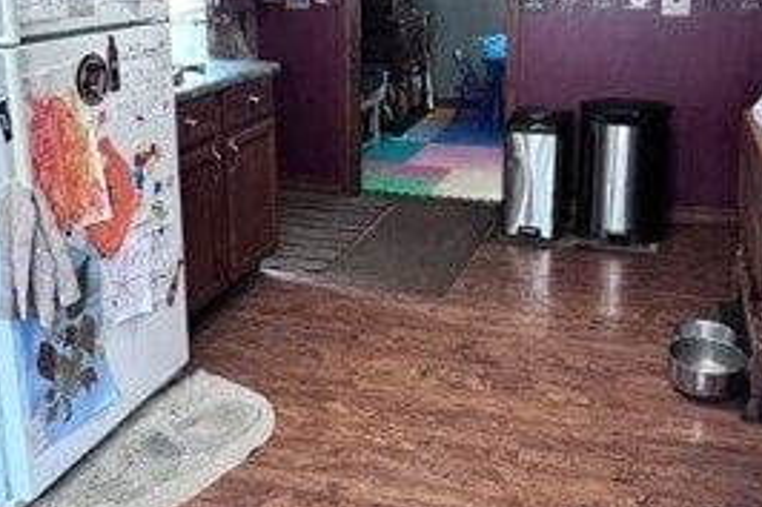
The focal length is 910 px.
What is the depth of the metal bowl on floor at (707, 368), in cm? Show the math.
Edges: (668, 372), (747, 372)
True size: about 24.4 cm
Size in the image = 747 - 668 = 79 px
Distance from the camera = focal length * true size / size in the image = 910 * 24.4 / 79 = 281.1 cm
